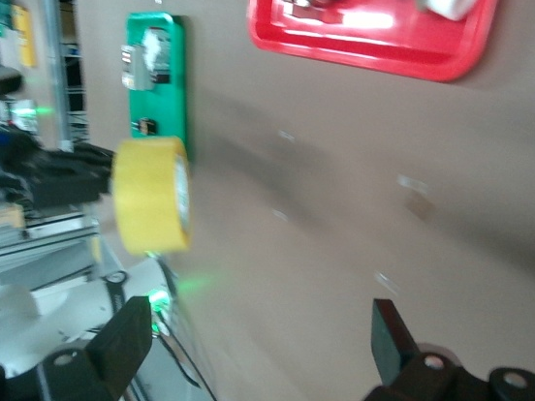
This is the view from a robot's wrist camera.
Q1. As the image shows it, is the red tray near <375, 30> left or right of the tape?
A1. right

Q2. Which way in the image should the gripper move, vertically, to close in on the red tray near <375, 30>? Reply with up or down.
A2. up

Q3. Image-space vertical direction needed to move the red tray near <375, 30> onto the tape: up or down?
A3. down

